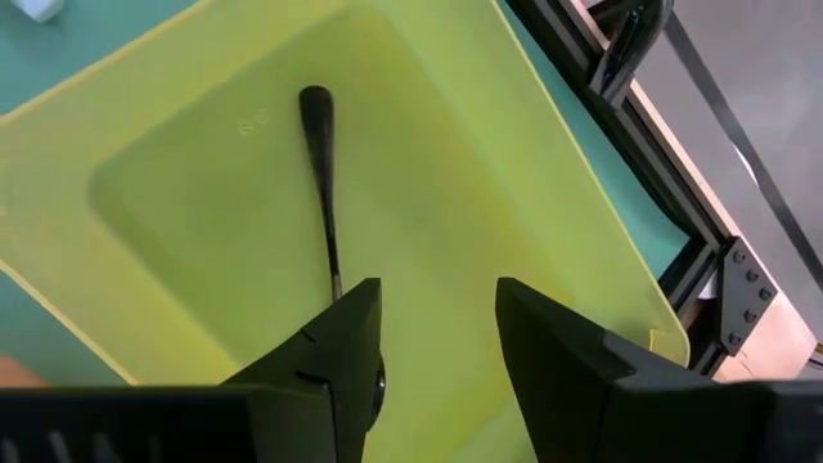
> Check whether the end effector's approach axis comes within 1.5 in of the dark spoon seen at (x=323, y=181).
no
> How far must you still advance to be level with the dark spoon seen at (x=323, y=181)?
10.7 cm
